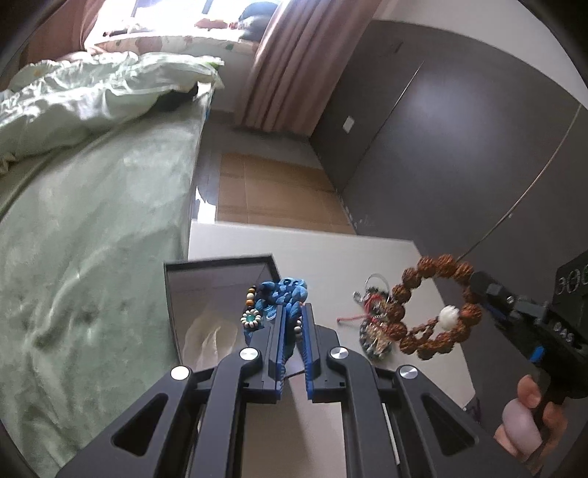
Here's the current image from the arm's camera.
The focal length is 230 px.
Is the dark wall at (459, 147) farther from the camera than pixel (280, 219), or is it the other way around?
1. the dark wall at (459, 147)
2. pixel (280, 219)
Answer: 2
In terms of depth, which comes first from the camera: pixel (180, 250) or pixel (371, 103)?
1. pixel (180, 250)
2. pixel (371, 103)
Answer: 1
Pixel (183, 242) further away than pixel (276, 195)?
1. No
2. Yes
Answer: 1
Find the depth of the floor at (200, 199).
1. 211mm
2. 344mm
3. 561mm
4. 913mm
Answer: 4
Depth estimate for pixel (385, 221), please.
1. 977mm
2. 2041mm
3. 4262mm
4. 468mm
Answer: 1
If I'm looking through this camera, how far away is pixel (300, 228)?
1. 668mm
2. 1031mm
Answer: 2
